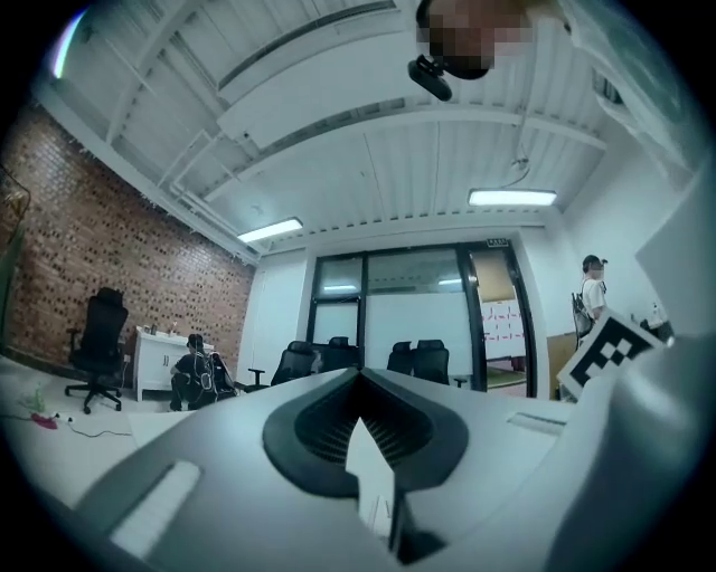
(1) Which object lies further away from the lens, the point at [345, 165] or the point at [354, 136]?
Solution: point at [345, 165]
